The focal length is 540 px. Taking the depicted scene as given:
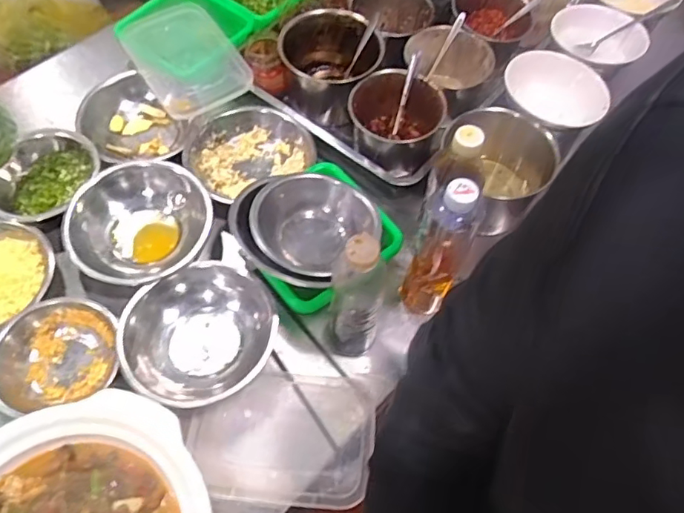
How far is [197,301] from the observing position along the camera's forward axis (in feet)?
2.290

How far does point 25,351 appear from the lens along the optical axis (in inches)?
26.29

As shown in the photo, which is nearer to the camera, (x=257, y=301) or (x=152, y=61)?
(x=257, y=301)

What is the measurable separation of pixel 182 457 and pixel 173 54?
628 millimetres

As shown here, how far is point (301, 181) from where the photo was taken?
0.735 metres

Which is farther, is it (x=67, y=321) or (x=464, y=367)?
(x=67, y=321)

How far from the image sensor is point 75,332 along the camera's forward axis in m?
0.690

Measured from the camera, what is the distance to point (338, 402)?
65.9 centimetres

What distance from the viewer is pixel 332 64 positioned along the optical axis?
954 mm

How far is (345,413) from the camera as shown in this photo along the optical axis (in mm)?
653

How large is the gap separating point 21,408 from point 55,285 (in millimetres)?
181

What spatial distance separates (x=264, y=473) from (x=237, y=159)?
1.522 feet

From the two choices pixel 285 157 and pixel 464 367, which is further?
pixel 285 157

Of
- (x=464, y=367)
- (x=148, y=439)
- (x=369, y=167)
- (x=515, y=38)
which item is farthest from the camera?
(x=515, y=38)

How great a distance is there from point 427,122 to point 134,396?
0.596 m

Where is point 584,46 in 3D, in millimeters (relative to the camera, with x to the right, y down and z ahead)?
(407, -352, 911)

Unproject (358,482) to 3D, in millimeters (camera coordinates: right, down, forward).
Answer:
(19, 253, 609)

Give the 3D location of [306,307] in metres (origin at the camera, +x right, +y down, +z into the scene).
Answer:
(-0.044, 0.062, 0.663)

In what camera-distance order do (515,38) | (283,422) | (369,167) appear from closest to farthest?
(283,422) < (369,167) < (515,38)

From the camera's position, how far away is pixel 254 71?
0.871m

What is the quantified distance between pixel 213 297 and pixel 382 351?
0.766 ft

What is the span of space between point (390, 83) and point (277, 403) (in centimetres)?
52.7

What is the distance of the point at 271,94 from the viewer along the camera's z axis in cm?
86.7
